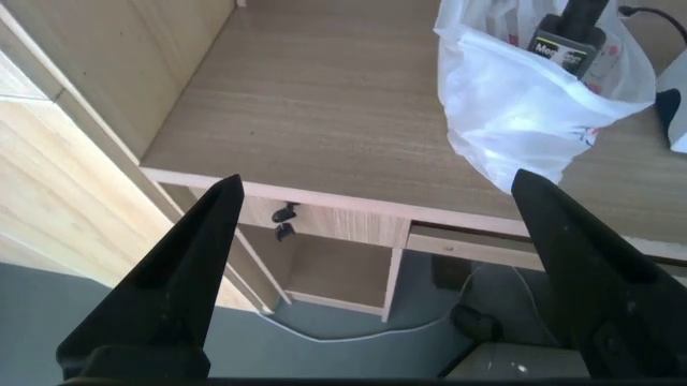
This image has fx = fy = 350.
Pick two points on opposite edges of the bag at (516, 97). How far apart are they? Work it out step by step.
Real span ≈ 21.2 cm
Endpoints: (439, 97), (654, 97)
Span in pixels = 654 − 439 = 215 px
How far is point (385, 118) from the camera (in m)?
0.429
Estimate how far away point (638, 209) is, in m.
0.355
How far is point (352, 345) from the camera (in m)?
0.956
